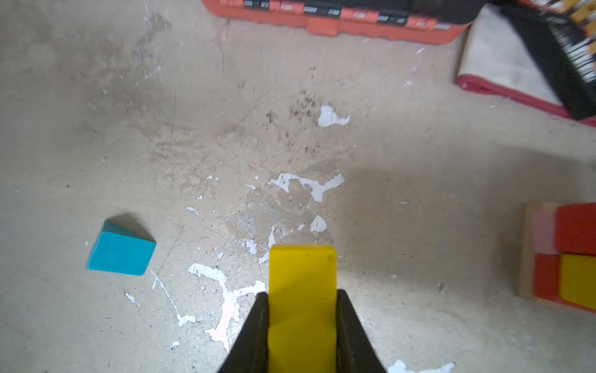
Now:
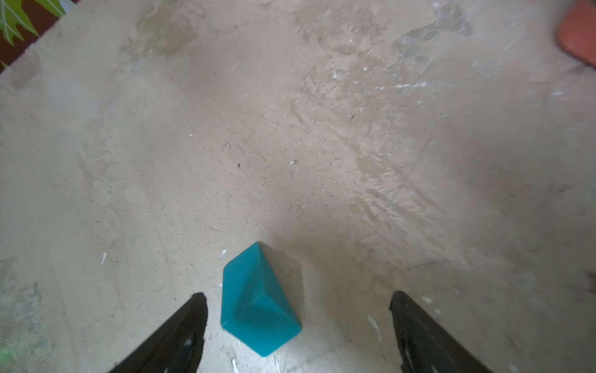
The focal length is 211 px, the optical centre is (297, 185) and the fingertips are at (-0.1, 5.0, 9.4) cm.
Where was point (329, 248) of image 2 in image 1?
[150, 190]
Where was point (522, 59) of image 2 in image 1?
[202, 28]
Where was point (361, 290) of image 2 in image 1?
[177, 198]
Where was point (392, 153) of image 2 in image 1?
[159, 116]
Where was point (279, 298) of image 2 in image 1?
[133, 235]
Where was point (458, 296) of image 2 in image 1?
[222, 165]
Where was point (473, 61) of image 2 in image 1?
[179, 42]
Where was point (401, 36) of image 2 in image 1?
[134, 47]
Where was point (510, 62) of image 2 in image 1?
[197, 33]
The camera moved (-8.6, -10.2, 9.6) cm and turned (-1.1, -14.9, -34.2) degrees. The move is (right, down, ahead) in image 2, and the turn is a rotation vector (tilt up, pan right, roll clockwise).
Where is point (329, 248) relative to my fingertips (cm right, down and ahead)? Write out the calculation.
Match in image 1: (150, 190)
Lens distortion: small
With the camera's turn undone = (150, 190) rotated by (1.1, 14.9, 34.2) degrees = (238, 127)
Disparity in y = 127 - 248 = -121 px
Pixels from centre = 127 - 185 = -58 px
Depth = (focal length * move down - pixels from centre * move ahead) / disparity = (211 * (-10.2) - (-58) * 9.6) / (-121) = (-2152.2 - (-556.8)) / (-121) = -1595.4 / (-121) = 13.2 cm
Right of the camera ≈ 2.0 cm
Down from the camera ≈ 3.7 cm
From the fingertips = (right, down, depth) - fingertips = (2.0, 3.7, 13.2) - (-0.1, 5.0, 9.4) = (2.1, -1.3, 3.8) cm
Would the fingertips close on that exact spot? no
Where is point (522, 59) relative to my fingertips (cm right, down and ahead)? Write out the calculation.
Match in image 1: (202, 28)
Lens distortion: small
With the camera's turn undone = (202, 28) rotated by (1.1, 14.9, 34.2) degrees = (360, 15)
Disparity in x = 360 - 522 = -162 px
Pixels from centre = 360 - 297 = 63 px
Depth = (focal length * move right - pixels from centre * move ahead) / disparity = (211 * (-8.6) - 63 * 9.6) / (-162) = (-1814.6 - 604.8) / (-162) = -2419.4 / (-162) = 14.9 cm
Right of the camera ≈ 16.0 cm
Down from the camera ≈ -8.4 cm
From the fingertips = (right, down, depth) - fingertips = (16.0, -8.4, 14.9) - (-0.1, 5.0, 9.4) = (16.1, -13.4, 5.5) cm
Would the fingertips close on that exact spot? no
